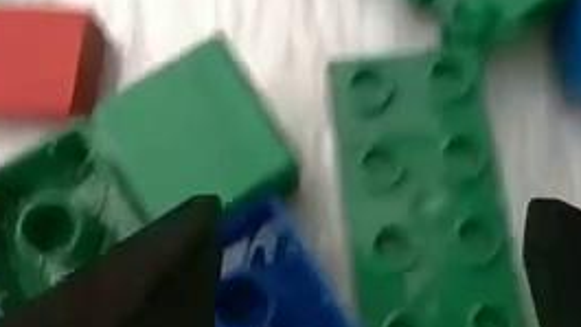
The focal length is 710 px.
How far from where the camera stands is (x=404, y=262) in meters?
0.14

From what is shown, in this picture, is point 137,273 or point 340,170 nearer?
point 137,273

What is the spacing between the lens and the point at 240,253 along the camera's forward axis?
0.14m

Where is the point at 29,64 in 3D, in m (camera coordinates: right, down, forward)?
(-0.058, -0.022, 0.155)

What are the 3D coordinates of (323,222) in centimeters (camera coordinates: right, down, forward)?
(0.7, 1.3, 16.1)

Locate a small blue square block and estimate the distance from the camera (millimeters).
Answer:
(268, 303), 136 millimeters

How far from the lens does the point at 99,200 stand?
0.14 meters

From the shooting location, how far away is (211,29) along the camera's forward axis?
17.1 cm

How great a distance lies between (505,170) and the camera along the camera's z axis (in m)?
0.16

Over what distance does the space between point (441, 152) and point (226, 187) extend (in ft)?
0.14

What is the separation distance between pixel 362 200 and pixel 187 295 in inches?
2.50

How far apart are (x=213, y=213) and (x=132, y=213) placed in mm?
44

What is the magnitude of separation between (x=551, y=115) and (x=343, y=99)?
2.04 inches

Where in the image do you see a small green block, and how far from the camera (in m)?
(200, 128), 0.136 m

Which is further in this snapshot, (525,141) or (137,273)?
(525,141)

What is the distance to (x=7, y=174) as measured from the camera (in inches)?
5.60

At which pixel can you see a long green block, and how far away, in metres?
[422,213], 0.144 metres

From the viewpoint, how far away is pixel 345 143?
14.6 centimetres

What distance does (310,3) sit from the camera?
17.1 centimetres
